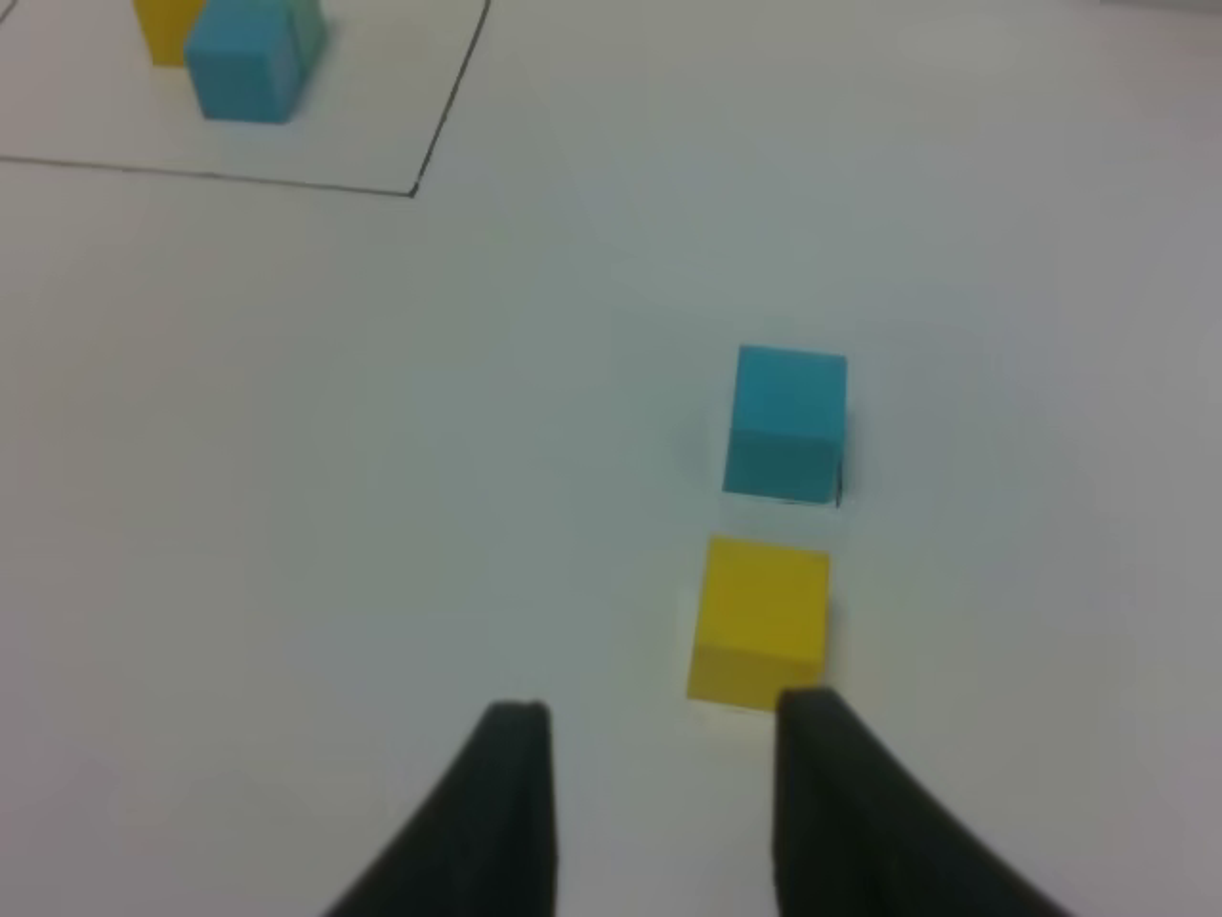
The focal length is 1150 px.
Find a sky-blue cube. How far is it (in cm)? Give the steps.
Location: (785, 421)
Endpoints: (780, 500), (798, 350)
Apparent span = sqrt((798 - 780)**2 + (500 - 350)**2) = 151 px
Real span ~ 5.7 cm
Distance from the camera = focal length * real span / apparent span = 1150 * 5.7 / 151 = 43.4 cm
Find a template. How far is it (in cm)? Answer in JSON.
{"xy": [354, 134], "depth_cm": 58.7}
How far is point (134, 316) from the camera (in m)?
0.508
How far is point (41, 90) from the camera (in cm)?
61.8
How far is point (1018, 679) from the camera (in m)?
0.388
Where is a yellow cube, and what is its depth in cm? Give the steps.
Location: (760, 621)
Endpoints: (751, 709), (775, 545)
Apparent span = sqrt((775 - 751)**2 + (709 - 545)**2) = 166 px
Real span ~ 5.5 cm
Distance from the camera = focal length * real span / apparent span = 1150 * 5.5 / 166 = 38.1 cm
